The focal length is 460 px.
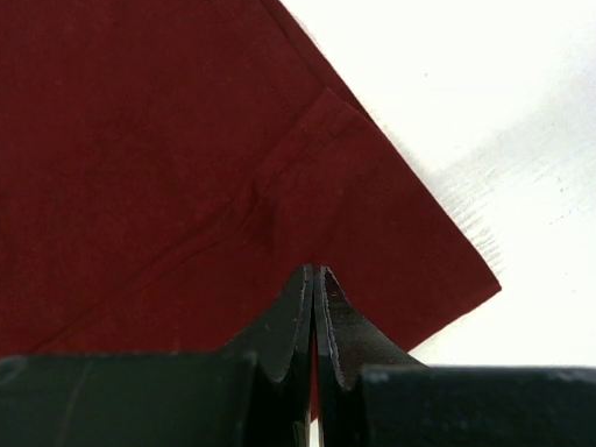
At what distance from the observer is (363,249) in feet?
0.70

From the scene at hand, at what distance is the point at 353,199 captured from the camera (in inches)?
8.33

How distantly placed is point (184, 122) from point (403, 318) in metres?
0.14

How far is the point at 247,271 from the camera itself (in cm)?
22.1

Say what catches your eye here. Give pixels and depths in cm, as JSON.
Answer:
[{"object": "maroon cloth", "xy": [111, 111], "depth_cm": 21.7}]

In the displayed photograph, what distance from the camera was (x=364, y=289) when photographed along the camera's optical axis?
21.6 centimetres

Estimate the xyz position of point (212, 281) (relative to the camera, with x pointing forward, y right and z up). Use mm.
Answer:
(223, -41, -28)

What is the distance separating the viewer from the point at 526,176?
0.20 m

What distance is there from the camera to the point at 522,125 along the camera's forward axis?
0.20 meters

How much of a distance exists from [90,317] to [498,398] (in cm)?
23.0

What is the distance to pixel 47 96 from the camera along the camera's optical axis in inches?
8.60

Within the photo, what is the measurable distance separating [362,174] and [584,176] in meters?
0.10

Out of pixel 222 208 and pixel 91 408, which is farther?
pixel 222 208

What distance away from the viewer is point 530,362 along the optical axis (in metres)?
0.03

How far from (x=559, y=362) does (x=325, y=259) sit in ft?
0.60

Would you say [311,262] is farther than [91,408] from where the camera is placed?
Yes

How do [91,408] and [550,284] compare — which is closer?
[91,408]

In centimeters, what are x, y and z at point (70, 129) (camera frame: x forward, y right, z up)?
(22.0, -10.7, 4.4)
